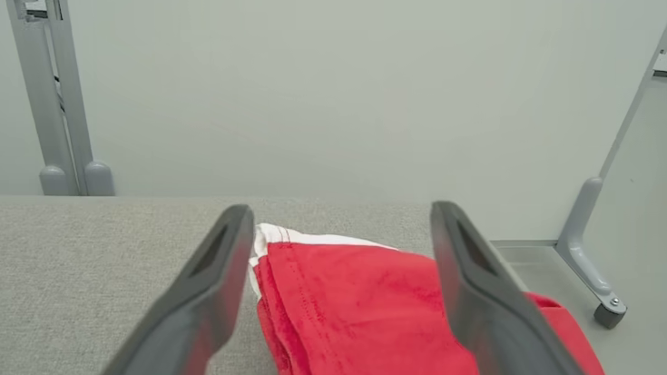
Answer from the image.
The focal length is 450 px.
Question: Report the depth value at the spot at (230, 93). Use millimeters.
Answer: Depth: 710 millimeters.

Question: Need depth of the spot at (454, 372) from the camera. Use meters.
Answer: I'd estimate 0.240 meters.

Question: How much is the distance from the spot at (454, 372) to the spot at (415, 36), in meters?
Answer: About 0.576 meters.

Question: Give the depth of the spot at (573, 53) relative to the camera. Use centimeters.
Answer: Somewhere near 75.5 centimeters.

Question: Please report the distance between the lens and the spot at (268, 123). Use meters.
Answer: About 0.745 meters from the camera.

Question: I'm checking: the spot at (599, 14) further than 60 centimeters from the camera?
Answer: Yes.

